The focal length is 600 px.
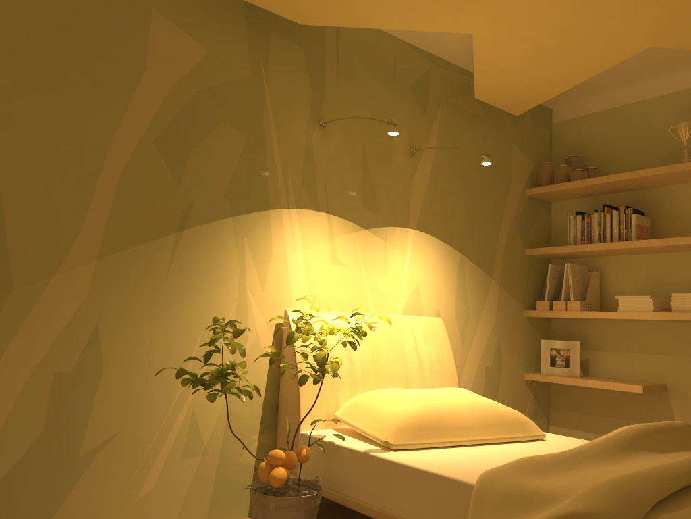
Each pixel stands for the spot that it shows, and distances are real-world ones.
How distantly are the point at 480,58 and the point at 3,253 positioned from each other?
2.24 m

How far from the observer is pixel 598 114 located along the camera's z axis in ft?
12.9

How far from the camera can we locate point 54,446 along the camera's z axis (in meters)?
2.08

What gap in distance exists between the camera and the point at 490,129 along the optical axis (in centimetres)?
375

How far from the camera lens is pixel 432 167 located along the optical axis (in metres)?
3.39

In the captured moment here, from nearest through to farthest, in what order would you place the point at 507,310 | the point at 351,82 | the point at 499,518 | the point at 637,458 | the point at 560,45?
the point at 499,518 < the point at 637,458 < the point at 560,45 < the point at 351,82 < the point at 507,310

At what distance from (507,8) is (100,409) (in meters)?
2.24

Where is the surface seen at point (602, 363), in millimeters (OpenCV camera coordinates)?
(1611, 652, 3745)

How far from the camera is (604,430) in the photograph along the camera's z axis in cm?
369

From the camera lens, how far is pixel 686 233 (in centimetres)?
344

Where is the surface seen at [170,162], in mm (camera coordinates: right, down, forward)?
(-705, -390, 2408)

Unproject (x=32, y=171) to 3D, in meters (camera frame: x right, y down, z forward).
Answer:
(-1.09, -0.30, 2.09)

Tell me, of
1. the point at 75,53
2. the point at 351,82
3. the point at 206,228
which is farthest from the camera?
the point at 351,82

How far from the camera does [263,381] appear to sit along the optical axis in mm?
2625

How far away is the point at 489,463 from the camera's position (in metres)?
2.04

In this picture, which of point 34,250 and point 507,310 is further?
point 507,310

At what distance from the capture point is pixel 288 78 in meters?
2.80

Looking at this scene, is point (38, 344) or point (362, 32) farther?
point (362, 32)

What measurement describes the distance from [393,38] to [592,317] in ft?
6.45

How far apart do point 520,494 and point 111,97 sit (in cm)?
196

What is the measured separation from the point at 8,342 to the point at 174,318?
59 cm

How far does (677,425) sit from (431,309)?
1.35m

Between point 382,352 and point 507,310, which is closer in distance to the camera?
point 382,352
